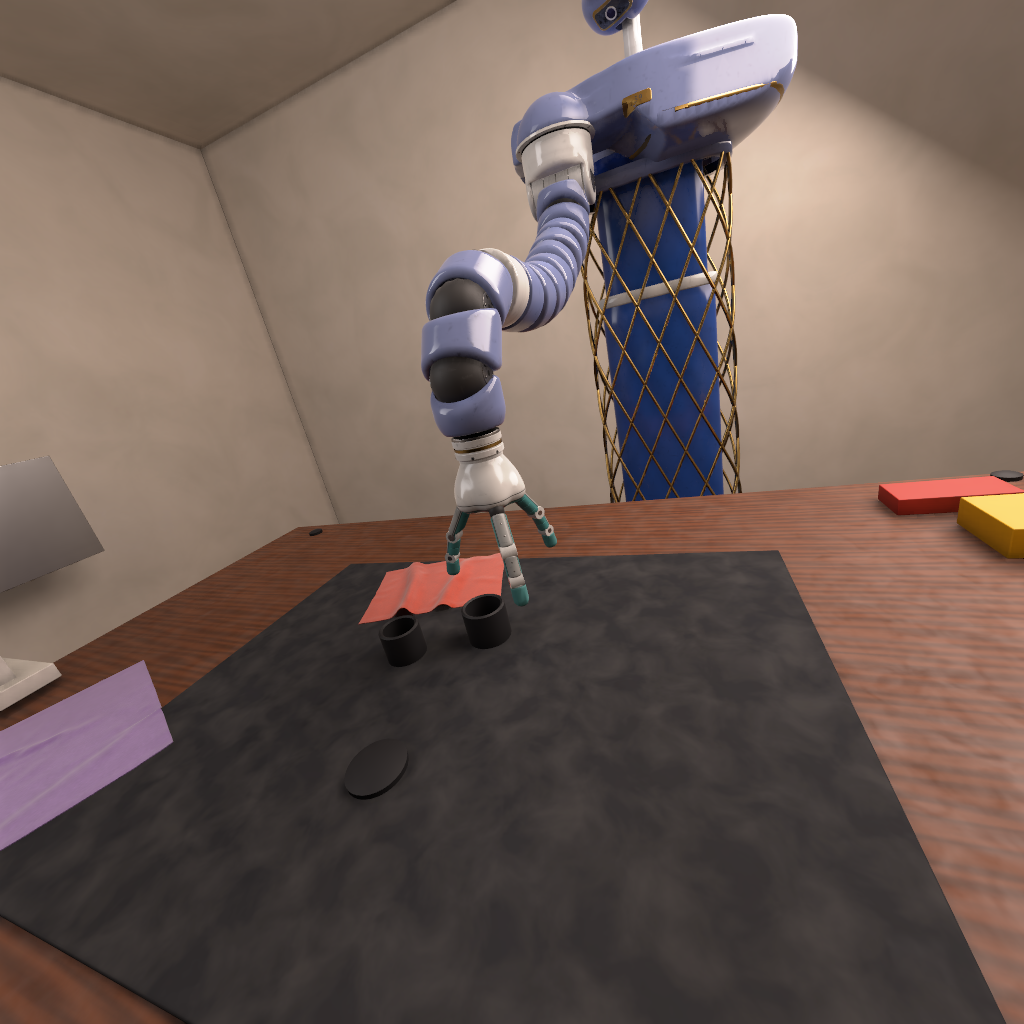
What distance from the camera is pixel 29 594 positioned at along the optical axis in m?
1.736

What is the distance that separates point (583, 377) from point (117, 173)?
2535 millimetres

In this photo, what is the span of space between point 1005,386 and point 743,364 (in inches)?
39.78

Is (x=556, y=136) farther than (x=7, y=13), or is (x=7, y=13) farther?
(x=7, y=13)

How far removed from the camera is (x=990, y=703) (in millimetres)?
400

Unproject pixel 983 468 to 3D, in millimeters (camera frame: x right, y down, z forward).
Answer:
(2124, -196, 1929)

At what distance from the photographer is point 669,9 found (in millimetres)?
1686

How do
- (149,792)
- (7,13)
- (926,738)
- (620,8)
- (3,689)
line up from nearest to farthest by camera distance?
(926,738), (149,792), (3,689), (620,8), (7,13)

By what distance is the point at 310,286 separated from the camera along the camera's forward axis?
262.9cm

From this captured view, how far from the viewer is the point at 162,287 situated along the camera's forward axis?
2274 mm

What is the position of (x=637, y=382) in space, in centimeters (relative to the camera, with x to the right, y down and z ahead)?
(38.7, -40.0, 132.1)

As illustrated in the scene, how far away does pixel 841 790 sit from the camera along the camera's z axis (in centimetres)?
35.3

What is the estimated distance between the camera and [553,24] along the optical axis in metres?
1.812

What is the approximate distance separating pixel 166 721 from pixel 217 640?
0.740 feet

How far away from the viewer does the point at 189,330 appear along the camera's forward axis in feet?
7.831

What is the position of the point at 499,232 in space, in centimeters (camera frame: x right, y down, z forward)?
(-6.4, -142.5, 218.2)

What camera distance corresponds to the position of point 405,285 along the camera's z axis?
2440 millimetres

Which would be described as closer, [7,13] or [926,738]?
[926,738]

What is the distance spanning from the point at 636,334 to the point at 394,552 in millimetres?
934

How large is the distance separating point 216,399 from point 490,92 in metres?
2.133

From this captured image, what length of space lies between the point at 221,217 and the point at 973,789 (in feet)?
12.167

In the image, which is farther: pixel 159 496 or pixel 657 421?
pixel 159 496

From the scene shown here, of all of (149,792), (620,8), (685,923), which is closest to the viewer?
(685,923)
